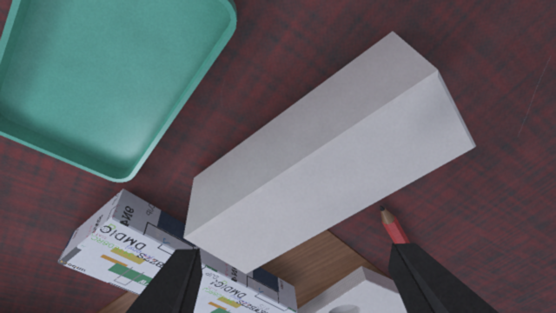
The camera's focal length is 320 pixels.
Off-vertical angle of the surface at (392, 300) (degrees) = 90
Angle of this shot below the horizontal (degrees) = 52
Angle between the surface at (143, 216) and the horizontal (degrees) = 90
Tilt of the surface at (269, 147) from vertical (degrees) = 0
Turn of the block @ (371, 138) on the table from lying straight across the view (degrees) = 39
